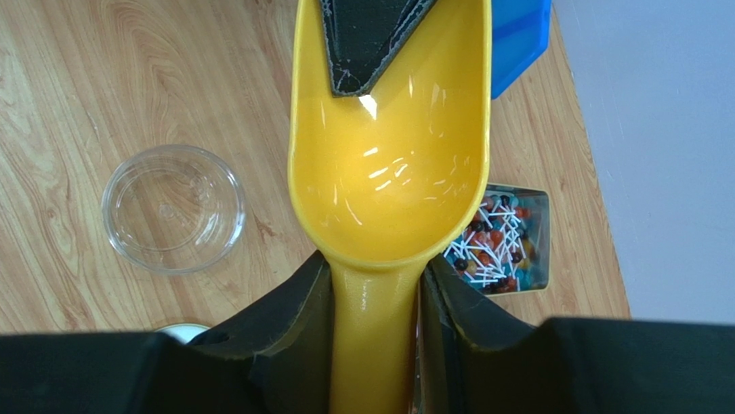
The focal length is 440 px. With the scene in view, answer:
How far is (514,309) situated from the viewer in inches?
20.89

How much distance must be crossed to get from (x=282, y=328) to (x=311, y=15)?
95 mm

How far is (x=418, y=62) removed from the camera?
5.51 inches

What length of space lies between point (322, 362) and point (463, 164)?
69 mm

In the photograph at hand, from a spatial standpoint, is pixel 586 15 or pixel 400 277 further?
pixel 586 15

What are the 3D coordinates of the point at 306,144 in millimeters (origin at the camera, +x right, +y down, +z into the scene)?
(-18, -19, 133)

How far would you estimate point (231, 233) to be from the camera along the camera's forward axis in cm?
34.9

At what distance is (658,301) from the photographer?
639 mm

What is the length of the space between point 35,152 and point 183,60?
0.118m

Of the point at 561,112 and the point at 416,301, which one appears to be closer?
the point at 416,301

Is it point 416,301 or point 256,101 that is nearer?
point 416,301

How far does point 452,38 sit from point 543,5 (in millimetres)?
330

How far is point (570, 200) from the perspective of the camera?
60.2cm

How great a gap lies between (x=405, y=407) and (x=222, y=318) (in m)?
0.256

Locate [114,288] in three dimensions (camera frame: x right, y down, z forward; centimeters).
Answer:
(-17.5, 5.7, 30.4)

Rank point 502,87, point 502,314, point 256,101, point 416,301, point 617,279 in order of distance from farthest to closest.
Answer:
point 617,279 → point 502,87 → point 256,101 → point 416,301 → point 502,314

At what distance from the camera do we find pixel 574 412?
3.1 cm

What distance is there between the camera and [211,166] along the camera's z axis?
34.2cm

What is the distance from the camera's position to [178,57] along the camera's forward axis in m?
0.331

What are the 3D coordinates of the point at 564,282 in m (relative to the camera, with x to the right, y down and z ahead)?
(0.269, 0.102, 0.589)

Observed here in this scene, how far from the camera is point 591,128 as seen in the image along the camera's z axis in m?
0.623

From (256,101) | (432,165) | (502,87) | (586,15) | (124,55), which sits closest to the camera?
(432,165)

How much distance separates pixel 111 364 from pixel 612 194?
714mm
